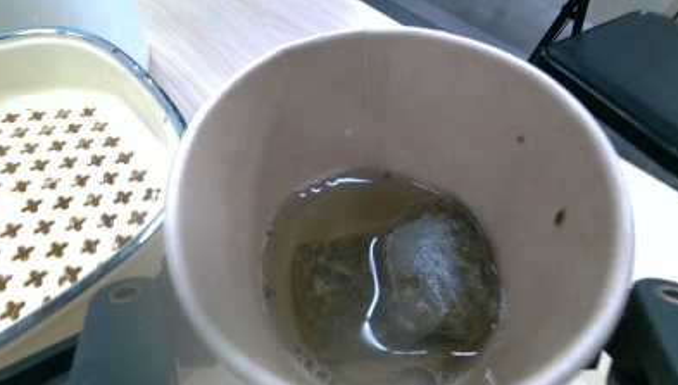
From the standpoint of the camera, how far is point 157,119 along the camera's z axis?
148mm

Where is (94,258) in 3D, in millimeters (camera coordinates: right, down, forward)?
(-88, 24, 134)

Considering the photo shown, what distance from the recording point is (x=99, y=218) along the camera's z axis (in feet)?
0.470

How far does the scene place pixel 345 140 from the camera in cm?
13.5

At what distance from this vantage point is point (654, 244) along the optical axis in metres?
0.273

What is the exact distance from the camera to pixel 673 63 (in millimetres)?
799

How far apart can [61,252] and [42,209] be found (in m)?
0.021

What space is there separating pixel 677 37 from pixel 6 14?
3.884ft

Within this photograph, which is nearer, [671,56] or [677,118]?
[677,118]

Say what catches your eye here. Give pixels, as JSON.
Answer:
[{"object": "cup", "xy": [399, 218]}, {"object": "soaked tea bag", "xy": [404, 284]}]

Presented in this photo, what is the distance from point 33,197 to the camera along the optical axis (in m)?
0.147

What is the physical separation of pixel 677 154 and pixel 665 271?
57.8 cm

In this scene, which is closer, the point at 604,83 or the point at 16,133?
the point at 16,133

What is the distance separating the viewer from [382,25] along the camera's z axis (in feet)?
1.369

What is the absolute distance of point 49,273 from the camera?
0.130 metres

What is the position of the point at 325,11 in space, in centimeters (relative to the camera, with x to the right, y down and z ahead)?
(-1.6, -20.9, 43.0)

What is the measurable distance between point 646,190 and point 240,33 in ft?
1.319

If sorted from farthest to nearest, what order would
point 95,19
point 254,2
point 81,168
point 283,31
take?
point 254,2 → point 283,31 → point 95,19 → point 81,168
